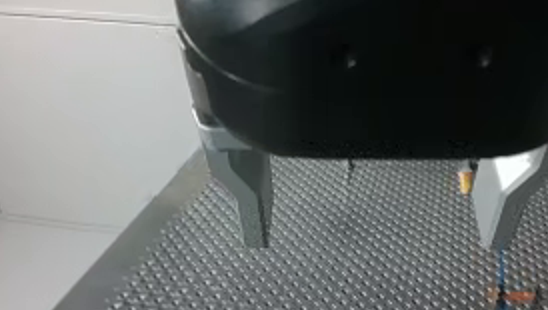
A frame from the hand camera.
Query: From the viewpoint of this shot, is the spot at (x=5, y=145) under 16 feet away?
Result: yep
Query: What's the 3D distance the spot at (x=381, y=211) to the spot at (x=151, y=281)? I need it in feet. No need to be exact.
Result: 1
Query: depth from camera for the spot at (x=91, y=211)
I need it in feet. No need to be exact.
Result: 7
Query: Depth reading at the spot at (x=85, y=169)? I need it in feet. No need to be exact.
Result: 6
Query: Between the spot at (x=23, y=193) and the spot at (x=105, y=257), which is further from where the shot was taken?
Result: spot at (x=23, y=193)
